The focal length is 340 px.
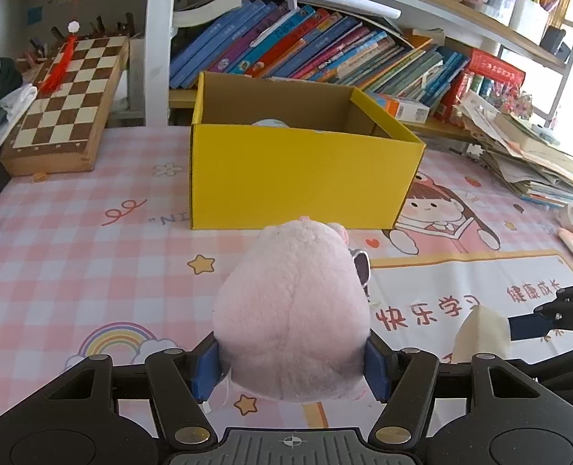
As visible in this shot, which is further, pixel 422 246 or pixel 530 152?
pixel 530 152

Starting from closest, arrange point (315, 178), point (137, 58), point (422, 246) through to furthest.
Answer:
point (315, 178), point (422, 246), point (137, 58)

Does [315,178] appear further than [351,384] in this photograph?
Yes

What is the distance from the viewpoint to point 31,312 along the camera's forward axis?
0.769 feet

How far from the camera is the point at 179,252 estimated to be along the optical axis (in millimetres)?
324

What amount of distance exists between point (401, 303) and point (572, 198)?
598 millimetres

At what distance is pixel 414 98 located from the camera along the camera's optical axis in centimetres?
70.5

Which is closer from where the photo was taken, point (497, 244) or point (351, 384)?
point (351, 384)

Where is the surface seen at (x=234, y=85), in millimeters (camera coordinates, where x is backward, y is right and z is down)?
(-458, -75, -213)

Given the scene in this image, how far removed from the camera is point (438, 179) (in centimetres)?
56.7

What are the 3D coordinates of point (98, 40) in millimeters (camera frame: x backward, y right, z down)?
(-473, -334, -346)

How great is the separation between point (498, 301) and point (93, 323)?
1.376 ft

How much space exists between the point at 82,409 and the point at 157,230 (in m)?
0.300

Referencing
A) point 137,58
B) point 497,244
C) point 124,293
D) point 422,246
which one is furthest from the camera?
point 137,58

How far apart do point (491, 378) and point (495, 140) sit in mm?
624

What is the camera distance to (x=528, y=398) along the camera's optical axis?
0.064 m

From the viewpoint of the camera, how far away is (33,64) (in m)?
0.526

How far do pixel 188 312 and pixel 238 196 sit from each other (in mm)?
126

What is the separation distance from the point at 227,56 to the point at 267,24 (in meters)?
0.098

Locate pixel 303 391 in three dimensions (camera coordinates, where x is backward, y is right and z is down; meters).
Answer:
(-0.124, 0.007, 0.062)

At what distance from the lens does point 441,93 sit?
70.3 cm

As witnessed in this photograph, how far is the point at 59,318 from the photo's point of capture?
23.9cm

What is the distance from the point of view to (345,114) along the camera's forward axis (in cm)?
51.8
